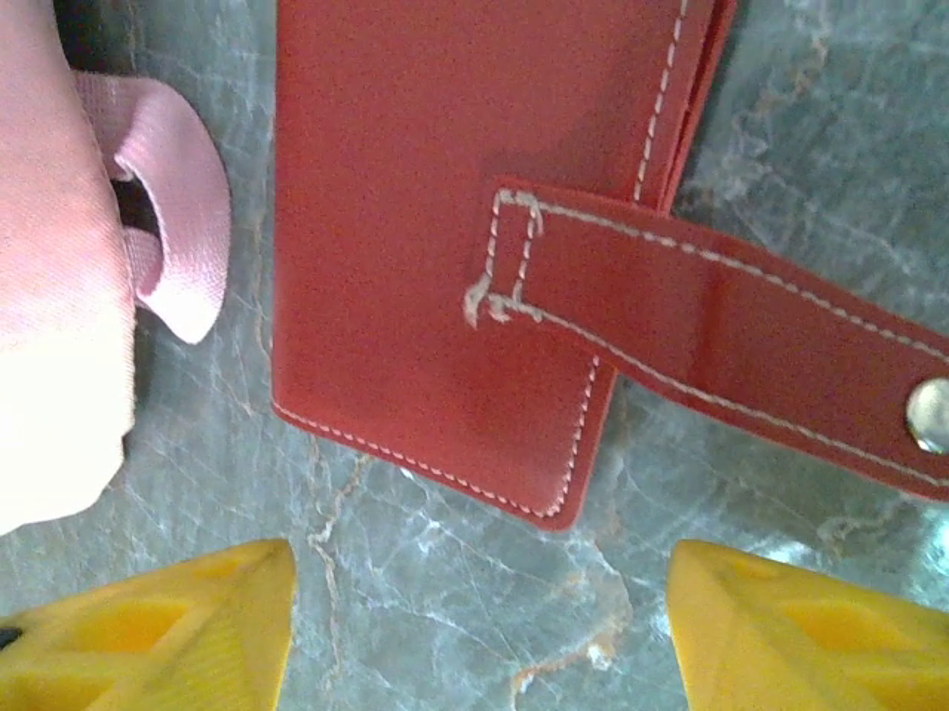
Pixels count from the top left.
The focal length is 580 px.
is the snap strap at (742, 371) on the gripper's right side Yes.
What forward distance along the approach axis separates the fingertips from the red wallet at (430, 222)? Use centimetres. 3 cm in the pointing direction.
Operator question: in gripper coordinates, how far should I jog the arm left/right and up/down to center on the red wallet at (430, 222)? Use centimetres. Shift 1 cm left and 5 cm up.
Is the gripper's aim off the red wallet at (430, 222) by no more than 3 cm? No.
